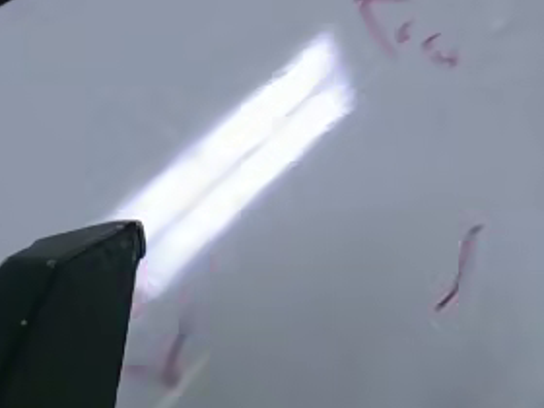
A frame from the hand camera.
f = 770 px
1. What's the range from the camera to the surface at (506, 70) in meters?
0.267 meters
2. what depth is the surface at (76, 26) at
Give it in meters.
0.223 meters
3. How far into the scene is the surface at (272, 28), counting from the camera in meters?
0.244 meters
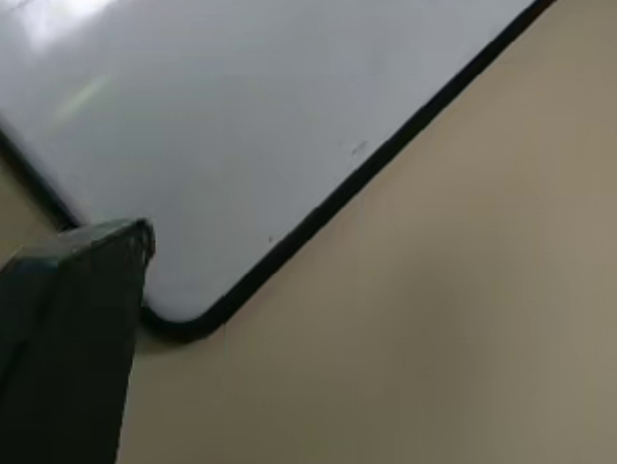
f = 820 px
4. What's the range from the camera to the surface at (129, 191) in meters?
0.176 meters
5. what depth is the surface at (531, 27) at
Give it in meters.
0.245 meters
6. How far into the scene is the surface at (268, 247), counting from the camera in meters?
0.190 meters
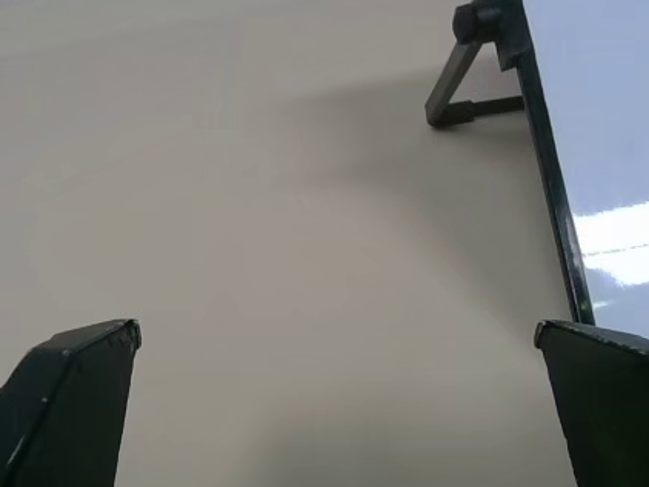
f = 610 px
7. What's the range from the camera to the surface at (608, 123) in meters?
0.191 meters
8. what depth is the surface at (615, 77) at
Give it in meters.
0.194 meters
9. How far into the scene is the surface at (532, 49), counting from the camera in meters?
0.198 meters
